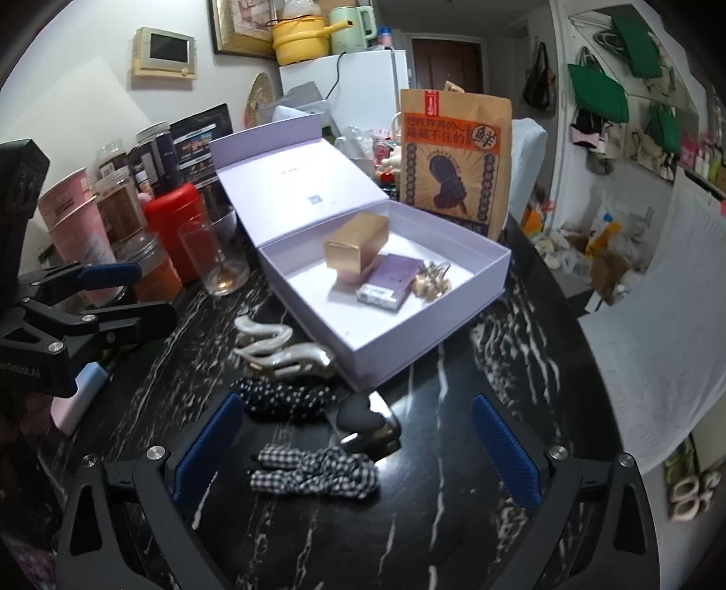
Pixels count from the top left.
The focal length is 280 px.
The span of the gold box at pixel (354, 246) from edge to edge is 6 cm.
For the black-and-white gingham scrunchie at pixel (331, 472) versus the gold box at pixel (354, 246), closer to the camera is the black-and-white gingham scrunchie.
